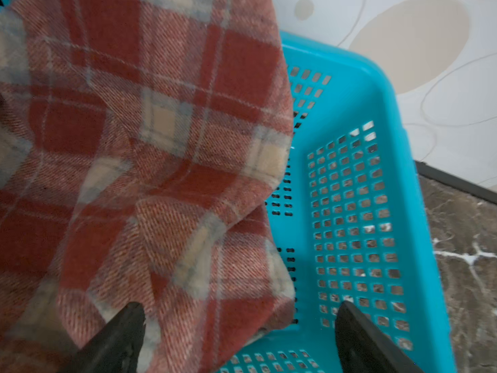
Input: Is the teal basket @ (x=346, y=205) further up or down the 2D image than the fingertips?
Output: up
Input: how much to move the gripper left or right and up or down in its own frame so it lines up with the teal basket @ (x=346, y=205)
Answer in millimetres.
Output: right: 101 millimetres / down: 20 millimetres
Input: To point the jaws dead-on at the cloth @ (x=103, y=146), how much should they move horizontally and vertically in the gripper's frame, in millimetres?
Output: left: 112 millimetres / up: 30 millimetres
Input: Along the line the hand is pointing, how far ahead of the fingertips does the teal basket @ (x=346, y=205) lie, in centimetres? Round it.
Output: 12 centimetres
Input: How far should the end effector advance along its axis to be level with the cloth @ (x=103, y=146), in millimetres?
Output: 125 millimetres
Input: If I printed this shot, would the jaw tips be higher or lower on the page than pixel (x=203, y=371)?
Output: higher
